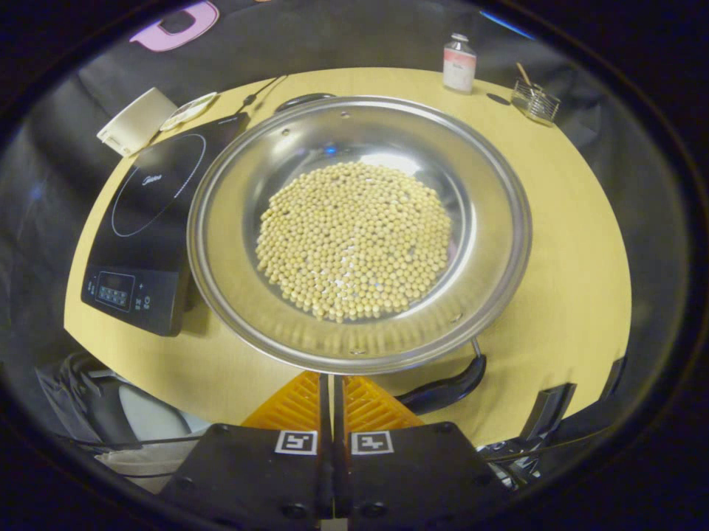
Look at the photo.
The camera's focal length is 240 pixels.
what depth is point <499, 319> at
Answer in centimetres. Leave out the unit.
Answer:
19.5
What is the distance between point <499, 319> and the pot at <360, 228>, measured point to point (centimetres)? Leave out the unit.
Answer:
17.0
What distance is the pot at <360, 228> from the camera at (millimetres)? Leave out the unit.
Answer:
223
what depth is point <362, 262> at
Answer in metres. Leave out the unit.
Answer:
0.212
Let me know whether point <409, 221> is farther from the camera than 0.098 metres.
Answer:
yes
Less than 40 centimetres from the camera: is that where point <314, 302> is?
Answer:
yes
